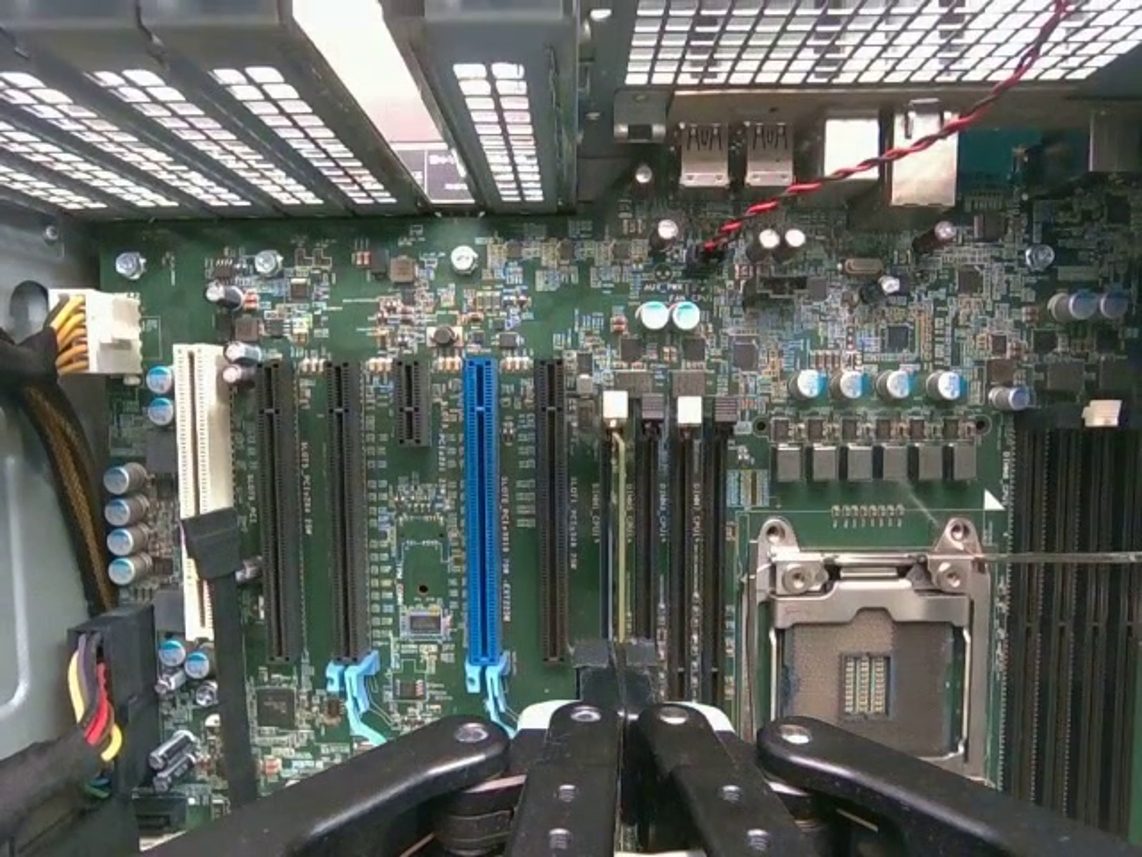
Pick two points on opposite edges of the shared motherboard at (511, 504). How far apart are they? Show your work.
Real size ~ 27.6 cm
Edge pixels: (117, 525), (1015, 479)
Size in pixels = sqrt((1015 - 117)**2 + (525 - 479)**2) = 899 px
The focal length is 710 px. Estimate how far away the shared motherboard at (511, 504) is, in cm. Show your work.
Depth = focal length * real size / size in pixels = 710 * 27.6 / 899 = 21.8 cm
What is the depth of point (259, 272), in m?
0.21
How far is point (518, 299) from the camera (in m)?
0.21
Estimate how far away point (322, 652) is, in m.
0.22
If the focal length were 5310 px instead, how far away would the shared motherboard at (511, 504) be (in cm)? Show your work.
Depth = focal length * real size / size in pixels = 5310 * 27.6 / 899 = 163.0 cm
